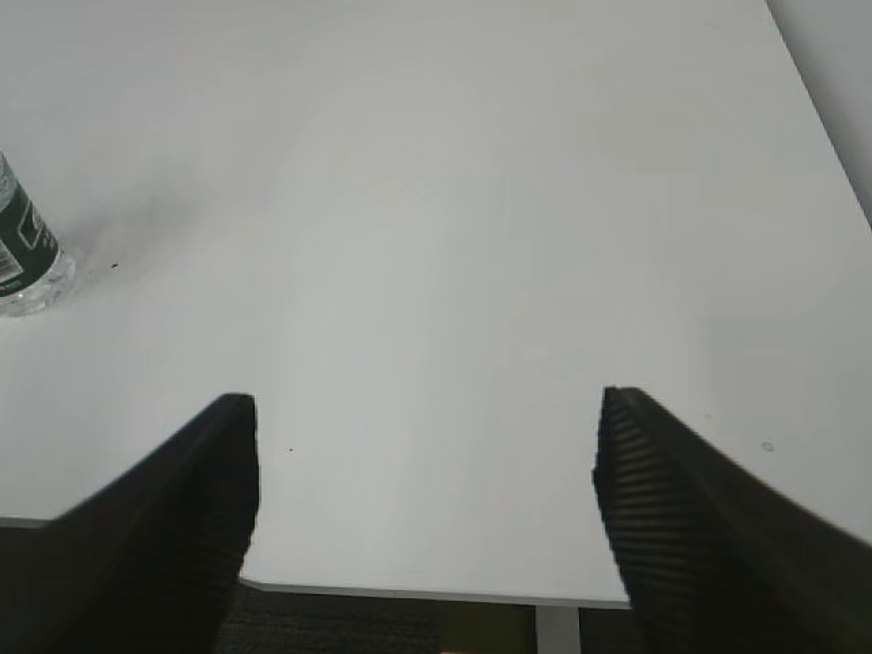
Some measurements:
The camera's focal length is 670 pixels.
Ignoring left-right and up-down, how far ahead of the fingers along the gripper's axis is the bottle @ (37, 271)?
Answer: 26.9 cm
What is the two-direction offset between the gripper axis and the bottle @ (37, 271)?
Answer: 22.4 cm to the left / 7.2 cm down
